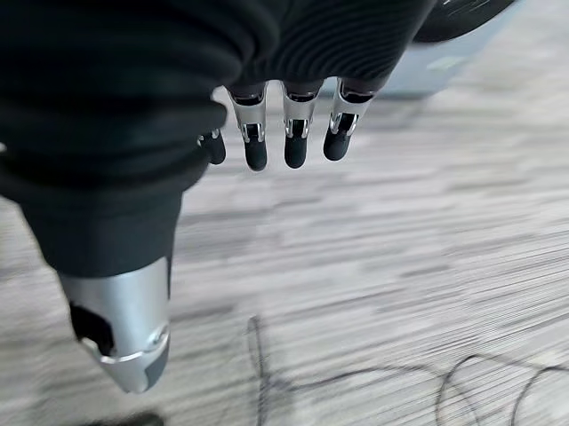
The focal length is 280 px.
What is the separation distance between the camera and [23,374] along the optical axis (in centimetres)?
50.4

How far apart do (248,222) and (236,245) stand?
6.2cm

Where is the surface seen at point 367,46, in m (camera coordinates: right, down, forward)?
(0.027, -0.050, 0.077)

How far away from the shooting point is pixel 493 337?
2.041 ft

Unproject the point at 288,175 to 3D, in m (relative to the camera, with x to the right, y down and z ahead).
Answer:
(0.046, -0.131, 0.710)

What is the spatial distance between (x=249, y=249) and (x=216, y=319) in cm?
16.2

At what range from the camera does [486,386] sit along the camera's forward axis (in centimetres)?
58.4

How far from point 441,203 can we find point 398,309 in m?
0.32

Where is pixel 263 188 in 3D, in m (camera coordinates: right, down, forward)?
(-0.017, -0.094, 0.687)

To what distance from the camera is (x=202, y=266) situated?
0.60 m

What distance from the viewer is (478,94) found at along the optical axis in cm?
91.3

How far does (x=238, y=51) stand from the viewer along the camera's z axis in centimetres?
6.7

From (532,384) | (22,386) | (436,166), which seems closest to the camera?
(22,386)

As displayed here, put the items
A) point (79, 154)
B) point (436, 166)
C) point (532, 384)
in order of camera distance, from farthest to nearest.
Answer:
point (436, 166)
point (532, 384)
point (79, 154)

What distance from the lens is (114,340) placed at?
7.7cm

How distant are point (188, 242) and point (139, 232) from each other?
574 mm

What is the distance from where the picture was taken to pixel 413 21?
73mm

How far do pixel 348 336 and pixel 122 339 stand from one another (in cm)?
58.2

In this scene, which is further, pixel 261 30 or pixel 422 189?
pixel 422 189

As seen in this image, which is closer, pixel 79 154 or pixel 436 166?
pixel 79 154

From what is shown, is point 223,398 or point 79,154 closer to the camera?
point 79,154

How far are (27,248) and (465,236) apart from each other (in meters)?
1.01

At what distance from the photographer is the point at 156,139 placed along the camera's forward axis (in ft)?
0.19
